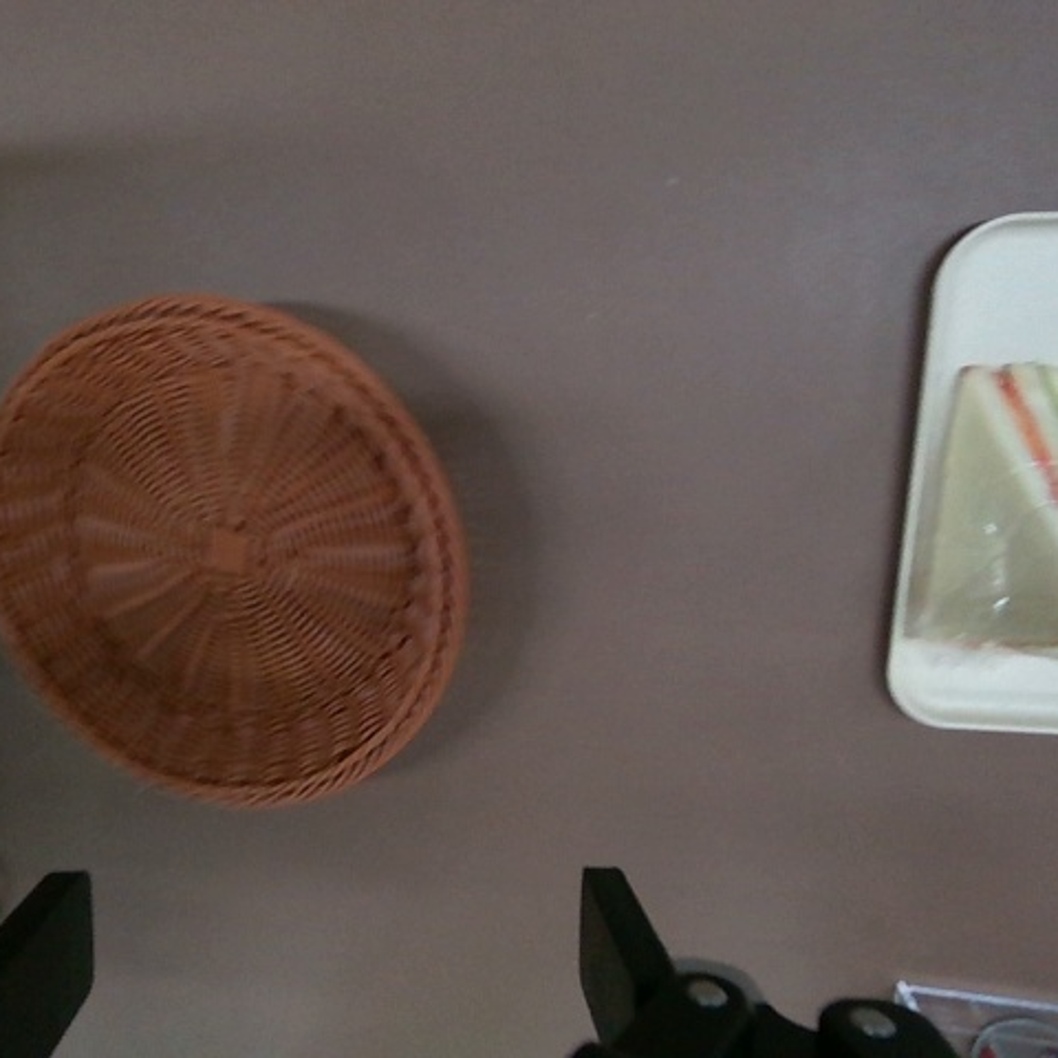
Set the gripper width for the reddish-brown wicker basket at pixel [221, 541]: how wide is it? 11.2 inches
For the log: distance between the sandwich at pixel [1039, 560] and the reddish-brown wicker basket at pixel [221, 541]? 17.5 inches
